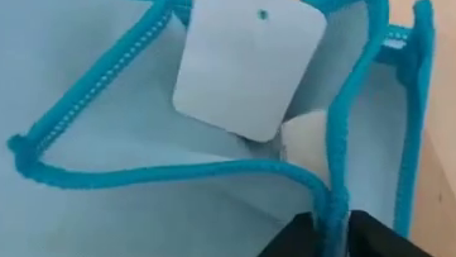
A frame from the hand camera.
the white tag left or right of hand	left
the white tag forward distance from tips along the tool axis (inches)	1
